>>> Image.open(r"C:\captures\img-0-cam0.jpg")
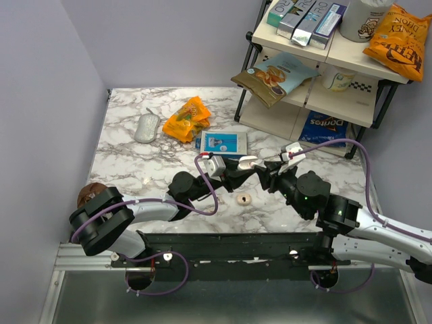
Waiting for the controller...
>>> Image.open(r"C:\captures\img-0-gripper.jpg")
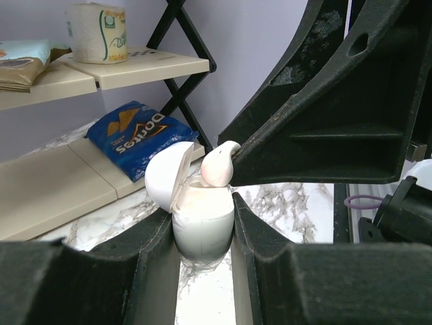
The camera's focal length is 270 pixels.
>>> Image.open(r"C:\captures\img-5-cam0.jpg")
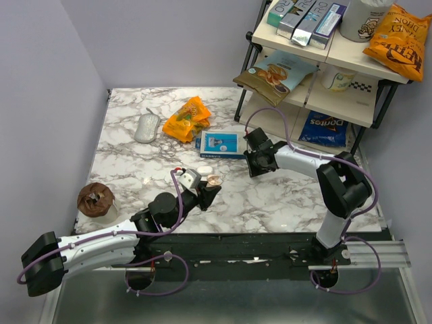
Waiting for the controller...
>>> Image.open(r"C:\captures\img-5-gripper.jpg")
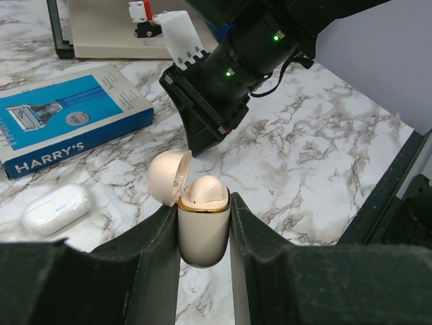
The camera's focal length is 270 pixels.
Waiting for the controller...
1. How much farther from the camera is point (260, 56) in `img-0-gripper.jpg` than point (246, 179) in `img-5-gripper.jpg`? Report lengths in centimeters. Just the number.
22.5
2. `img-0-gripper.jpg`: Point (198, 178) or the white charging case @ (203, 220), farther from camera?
point (198, 178)
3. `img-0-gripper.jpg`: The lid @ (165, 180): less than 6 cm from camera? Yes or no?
no
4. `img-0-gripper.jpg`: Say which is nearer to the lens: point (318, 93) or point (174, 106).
point (318, 93)
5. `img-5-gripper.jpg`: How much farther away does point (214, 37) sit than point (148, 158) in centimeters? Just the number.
18.9
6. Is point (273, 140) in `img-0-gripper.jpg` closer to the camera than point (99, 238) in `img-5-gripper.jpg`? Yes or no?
yes
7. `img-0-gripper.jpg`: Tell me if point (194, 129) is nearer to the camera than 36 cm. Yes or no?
no
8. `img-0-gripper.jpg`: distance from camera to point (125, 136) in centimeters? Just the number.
61.4
